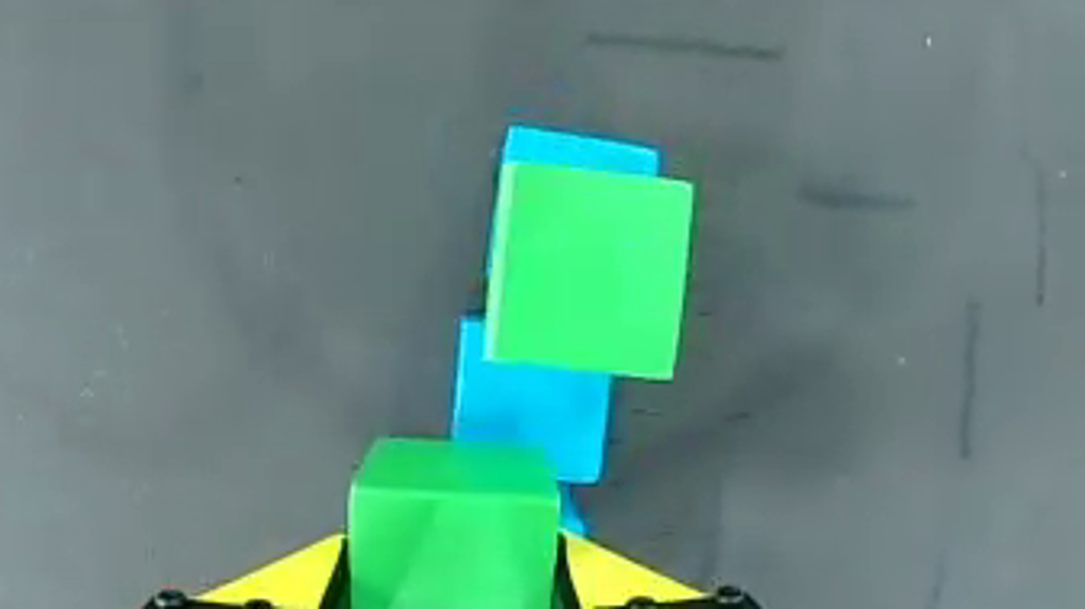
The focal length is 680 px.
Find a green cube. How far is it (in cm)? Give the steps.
Location: (594, 246)
Edges: (578, 368), (600, 172)
Span in the image = sqrt((600 - 578)**2 + (368 - 172)**2) = 197 px
Real span ~ 2.9 cm
Depth = focal length * real span / span in the image = 680 * 2.9 / 197 = 10.0 cm
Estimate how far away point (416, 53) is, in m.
0.155
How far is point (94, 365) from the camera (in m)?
0.158
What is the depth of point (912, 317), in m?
0.155
